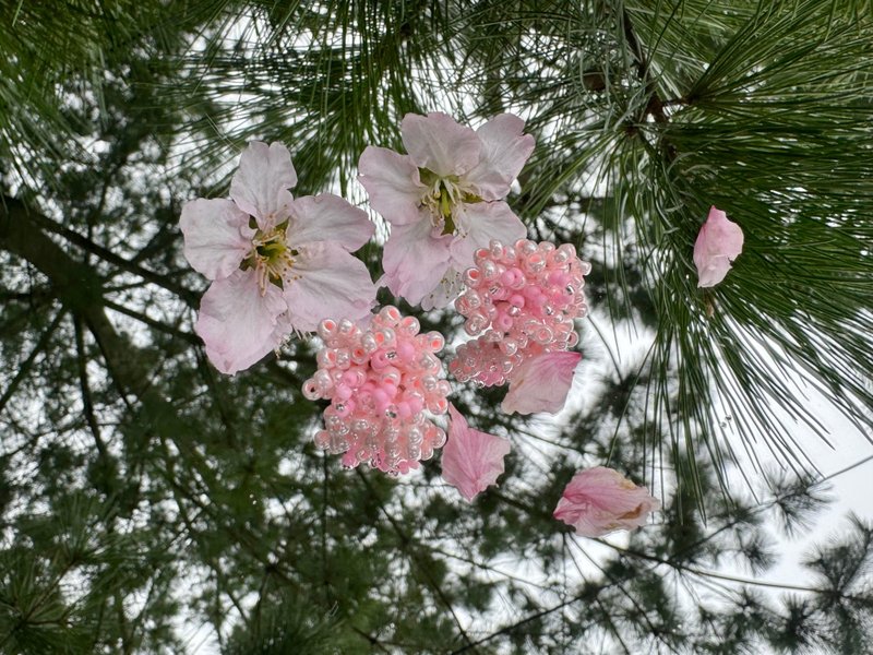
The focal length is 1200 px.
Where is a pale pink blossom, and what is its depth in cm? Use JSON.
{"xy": [272, 259], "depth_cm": 20.2}
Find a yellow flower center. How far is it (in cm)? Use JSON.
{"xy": [272, 258], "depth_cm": 20.2}
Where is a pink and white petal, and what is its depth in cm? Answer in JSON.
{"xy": [239, 321], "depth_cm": 19.9}
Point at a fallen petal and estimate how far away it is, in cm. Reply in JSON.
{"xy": [604, 502], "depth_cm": 22.3}
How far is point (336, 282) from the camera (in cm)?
20.1
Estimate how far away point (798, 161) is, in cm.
22.7
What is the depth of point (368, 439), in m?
0.191
